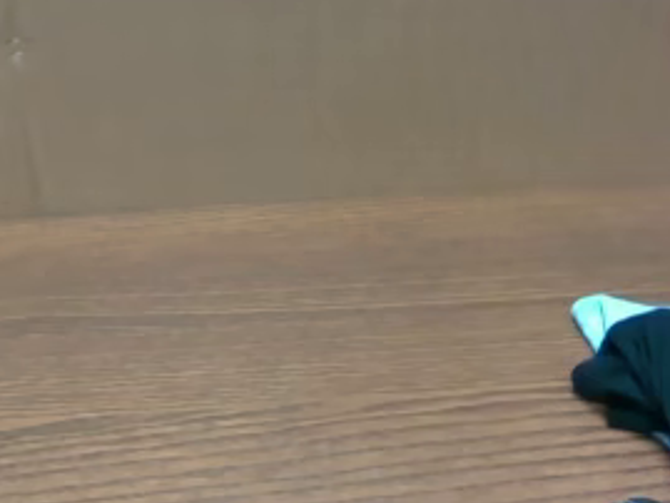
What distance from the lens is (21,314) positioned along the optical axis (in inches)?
18.99

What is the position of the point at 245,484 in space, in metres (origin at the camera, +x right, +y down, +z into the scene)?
(-0.041, 0.103, 0.358)

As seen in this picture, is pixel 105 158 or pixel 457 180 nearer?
pixel 105 158

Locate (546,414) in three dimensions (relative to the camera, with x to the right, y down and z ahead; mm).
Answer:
(99, 78, 407)

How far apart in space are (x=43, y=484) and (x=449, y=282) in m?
0.28

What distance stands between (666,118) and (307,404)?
15.71 inches

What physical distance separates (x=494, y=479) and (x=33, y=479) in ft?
0.68

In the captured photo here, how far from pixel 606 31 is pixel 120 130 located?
0.36 metres

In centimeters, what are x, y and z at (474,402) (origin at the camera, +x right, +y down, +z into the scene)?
(6.7, 7.4, 41.4)

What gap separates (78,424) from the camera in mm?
391

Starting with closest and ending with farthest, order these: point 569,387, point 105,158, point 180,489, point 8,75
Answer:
point 180,489, point 569,387, point 8,75, point 105,158

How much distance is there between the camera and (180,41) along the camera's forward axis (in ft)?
1.86

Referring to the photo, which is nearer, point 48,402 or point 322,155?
point 48,402

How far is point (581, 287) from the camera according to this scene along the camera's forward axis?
518mm

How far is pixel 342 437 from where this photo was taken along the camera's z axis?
389 millimetres

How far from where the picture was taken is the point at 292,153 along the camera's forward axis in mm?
619

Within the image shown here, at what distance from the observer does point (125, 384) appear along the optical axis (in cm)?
42.1

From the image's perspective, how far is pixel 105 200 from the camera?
2.014 feet

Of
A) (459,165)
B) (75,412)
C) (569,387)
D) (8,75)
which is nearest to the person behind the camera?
(75,412)

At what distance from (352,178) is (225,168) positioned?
9.9 centimetres

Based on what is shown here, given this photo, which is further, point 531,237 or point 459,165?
point 459,165

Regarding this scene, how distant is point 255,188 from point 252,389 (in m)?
0.24

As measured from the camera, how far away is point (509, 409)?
410 mm
